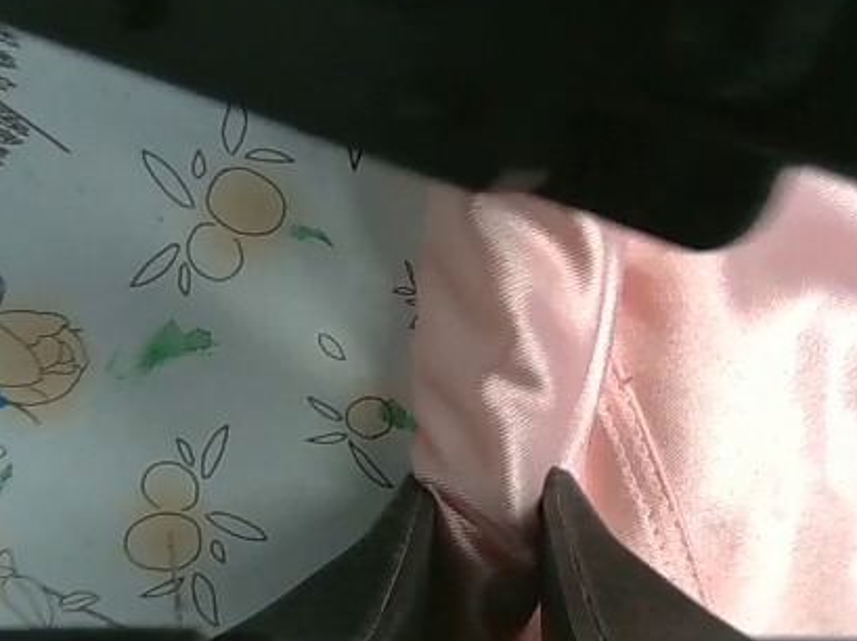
the shiny cloth located at [830, 417] lateral offset from jaws (cm; use signs: + is right): +7
